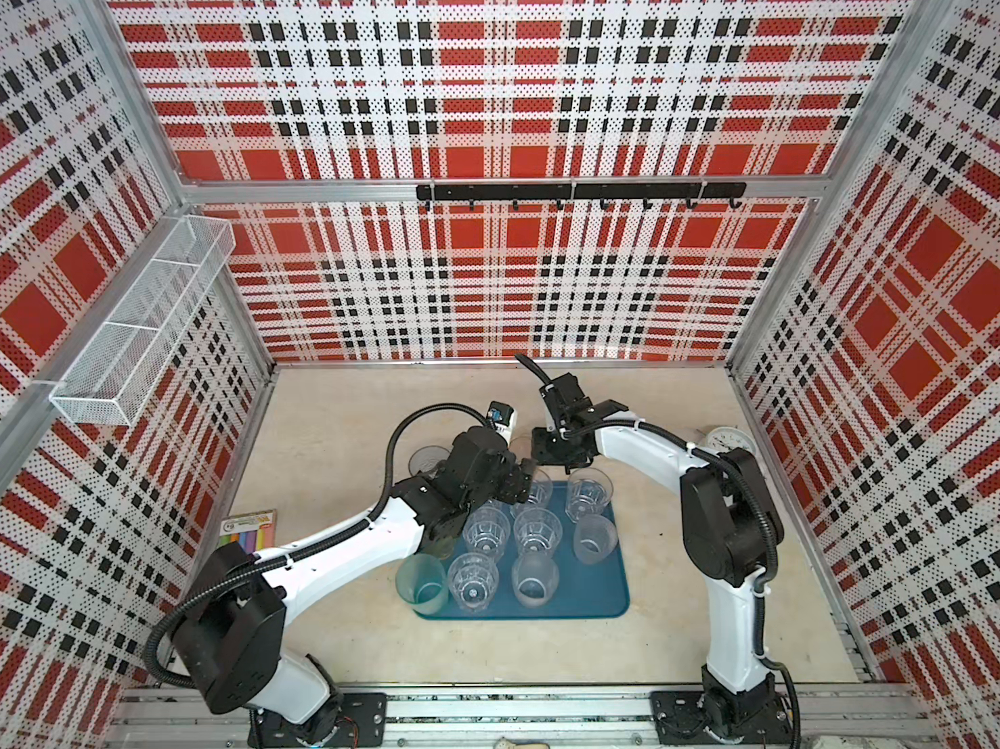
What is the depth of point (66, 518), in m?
0.676
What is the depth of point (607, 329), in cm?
122.9
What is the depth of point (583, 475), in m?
0.933
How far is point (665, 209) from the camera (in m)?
0.970
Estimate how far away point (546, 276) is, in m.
1.104
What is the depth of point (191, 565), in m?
0.960
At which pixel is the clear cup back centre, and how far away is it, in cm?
(535, 534), 92.9 cm
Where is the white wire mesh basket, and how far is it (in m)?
(107, 382), 0.692 m
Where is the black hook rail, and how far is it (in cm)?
(514, 193), 89.3 cm
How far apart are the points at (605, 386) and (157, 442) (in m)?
0.930
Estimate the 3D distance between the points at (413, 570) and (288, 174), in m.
0.742
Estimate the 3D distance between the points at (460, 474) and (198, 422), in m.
0.664
